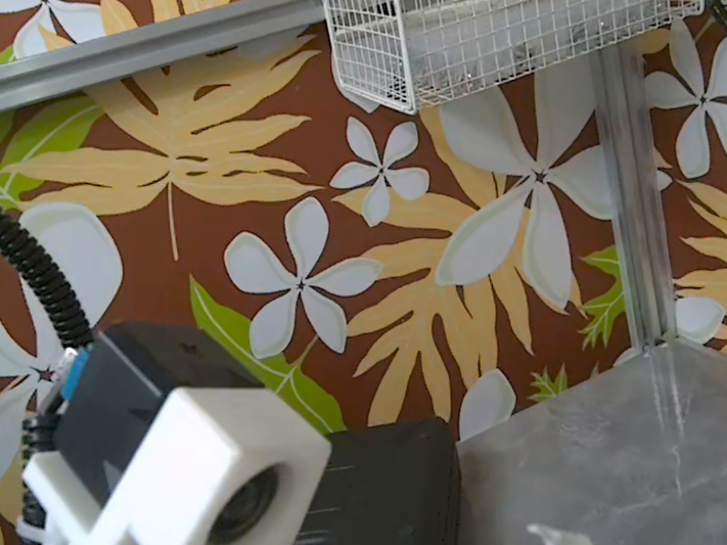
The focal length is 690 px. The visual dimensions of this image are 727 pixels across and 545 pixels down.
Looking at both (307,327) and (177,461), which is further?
(307,327)

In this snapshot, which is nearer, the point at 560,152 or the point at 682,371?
the point at 682,371

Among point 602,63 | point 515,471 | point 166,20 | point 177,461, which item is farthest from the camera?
point 602,63

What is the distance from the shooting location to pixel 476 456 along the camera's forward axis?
637 millimetres

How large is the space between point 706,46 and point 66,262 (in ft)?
1.902

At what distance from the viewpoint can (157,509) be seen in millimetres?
120

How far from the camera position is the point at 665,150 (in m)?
0.700

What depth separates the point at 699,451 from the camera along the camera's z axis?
56.0 centimetres

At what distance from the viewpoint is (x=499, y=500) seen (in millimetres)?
572

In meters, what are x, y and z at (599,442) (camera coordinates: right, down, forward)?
(0.208, 0.139, 0.607)

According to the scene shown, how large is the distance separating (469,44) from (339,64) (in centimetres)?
14.0

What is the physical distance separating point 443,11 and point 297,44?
0.173m

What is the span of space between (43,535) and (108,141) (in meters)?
0.478

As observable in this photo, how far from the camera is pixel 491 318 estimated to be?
728 mm

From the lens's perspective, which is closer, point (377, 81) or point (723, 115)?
point (377, 81)

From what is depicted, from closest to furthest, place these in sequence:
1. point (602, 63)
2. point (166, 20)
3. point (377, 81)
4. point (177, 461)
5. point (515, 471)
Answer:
point (177, 461) < point (377, 81) < point (166, 20) < point (515, 471) < point (602, 63)

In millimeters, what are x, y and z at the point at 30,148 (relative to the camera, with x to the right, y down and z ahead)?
(-265, -92, 545)

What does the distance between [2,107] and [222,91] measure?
0.171 meters

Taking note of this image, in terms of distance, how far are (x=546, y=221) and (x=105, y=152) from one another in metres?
0.439

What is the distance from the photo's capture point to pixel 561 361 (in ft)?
2.526

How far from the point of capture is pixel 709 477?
1.728ft

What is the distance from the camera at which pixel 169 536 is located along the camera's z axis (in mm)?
119

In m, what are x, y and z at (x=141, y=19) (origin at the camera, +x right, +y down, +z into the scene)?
(-0.179, -0.190, 0.554)
